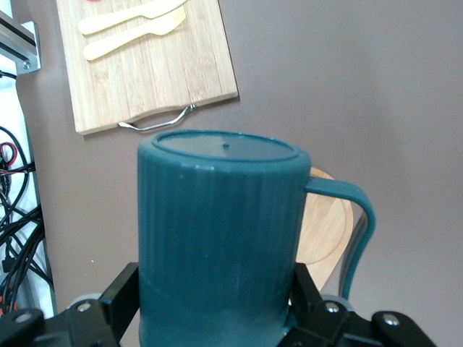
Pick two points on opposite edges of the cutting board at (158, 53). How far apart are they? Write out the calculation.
True size ≈ 23.9 cm
Opposite edges: (67, 67), (226, 43)
Size in the image = √((226 − 67)² + (67 − 43)²) = 161 px
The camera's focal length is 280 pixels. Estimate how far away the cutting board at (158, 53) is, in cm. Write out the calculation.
Depth = focal length × true size ÷ size in the image = 280 × 23.9 ÷ 161 = 41.6 cm
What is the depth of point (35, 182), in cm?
43.1
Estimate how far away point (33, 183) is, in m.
0.43
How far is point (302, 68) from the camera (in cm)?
38.9
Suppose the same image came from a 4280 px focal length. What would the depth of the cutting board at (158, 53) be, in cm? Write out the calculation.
Depth = focal length × true size ÷ size in the image = 4280 × 23.9 ÷ 161 = 635.4 cm
